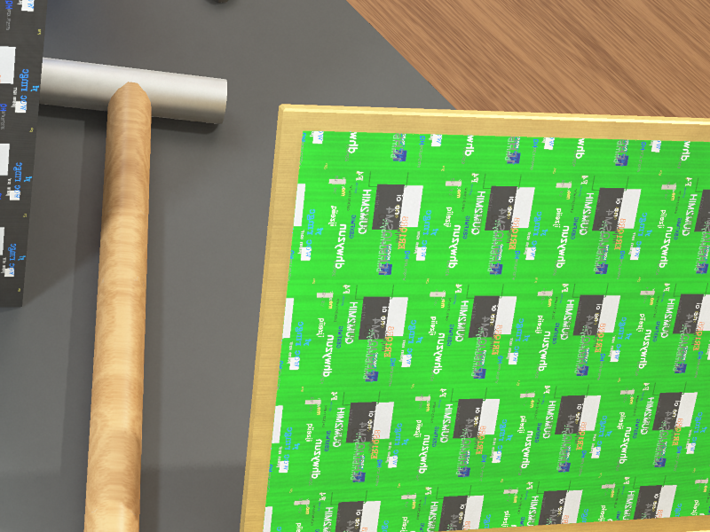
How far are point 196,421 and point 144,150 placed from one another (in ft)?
0.544

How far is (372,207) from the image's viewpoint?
59.4cm

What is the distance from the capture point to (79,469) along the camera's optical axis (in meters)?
0.669

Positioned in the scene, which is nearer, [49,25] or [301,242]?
[301,242]

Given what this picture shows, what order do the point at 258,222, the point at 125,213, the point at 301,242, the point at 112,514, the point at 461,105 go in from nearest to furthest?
the point at 301,242, the point at 112,514, the point at 125,213, the point at 258,222, the point at 461,105

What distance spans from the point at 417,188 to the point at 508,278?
6.5cm

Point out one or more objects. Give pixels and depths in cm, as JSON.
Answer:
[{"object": "hammer", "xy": [123, 261], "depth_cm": 72.1}]

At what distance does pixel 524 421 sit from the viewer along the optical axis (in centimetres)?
65.9

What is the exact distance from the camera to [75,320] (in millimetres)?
722

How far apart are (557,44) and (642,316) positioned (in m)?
1.420

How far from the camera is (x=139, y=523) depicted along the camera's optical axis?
2.162 feet

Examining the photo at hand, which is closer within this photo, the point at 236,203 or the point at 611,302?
the point at 611,302

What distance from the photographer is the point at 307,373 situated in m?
0.617

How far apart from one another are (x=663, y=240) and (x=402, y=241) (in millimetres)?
127

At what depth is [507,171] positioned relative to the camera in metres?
0.606

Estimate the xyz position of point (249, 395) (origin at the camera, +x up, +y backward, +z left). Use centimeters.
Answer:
(-6.7, -71.8, 5.4)

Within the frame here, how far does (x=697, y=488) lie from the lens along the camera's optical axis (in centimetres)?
70.4

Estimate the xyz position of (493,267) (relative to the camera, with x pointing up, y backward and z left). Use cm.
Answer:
(-0.1, -62.2, -6.2)
